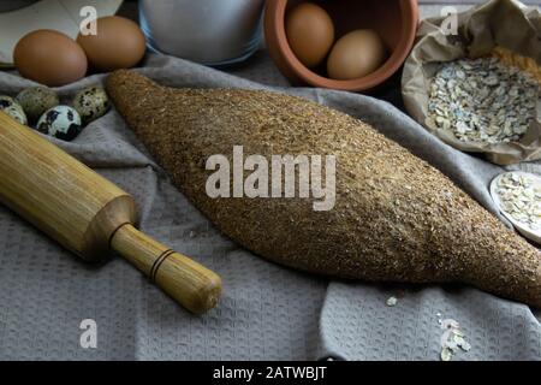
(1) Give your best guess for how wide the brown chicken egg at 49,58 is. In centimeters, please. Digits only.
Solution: 3.9
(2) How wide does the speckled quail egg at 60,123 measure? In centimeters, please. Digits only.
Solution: 2.4
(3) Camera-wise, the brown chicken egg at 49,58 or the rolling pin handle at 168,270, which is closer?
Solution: rolling pin handle
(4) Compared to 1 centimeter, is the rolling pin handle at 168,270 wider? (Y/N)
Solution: Y
